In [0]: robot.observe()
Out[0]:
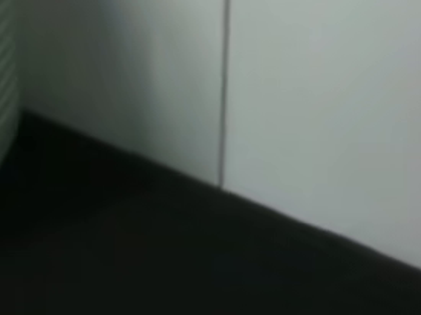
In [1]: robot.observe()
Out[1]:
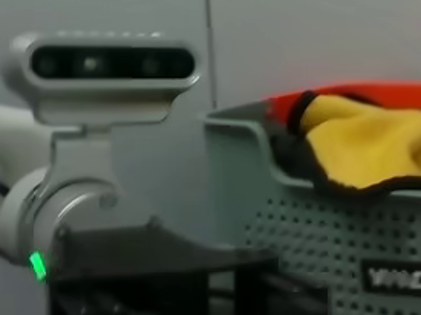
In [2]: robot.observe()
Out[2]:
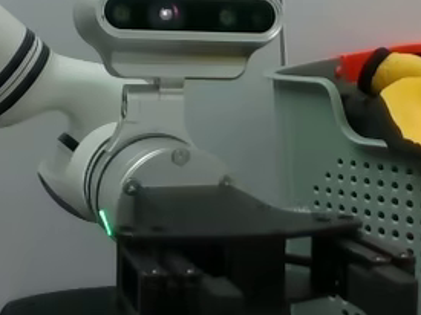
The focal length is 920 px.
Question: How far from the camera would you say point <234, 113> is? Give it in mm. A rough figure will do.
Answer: 771 mm.

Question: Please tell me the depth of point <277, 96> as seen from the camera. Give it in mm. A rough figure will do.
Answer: 627 mm.

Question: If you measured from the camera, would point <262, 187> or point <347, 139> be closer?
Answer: Point <347, 139>.

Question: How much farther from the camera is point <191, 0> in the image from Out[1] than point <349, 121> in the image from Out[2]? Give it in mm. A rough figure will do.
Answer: 179 mm.

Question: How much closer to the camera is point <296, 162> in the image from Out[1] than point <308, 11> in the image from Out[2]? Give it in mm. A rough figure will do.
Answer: 155 mm.

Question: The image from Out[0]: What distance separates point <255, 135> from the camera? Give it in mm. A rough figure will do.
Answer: 498 mm.

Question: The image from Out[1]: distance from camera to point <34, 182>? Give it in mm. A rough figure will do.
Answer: 530 mm.

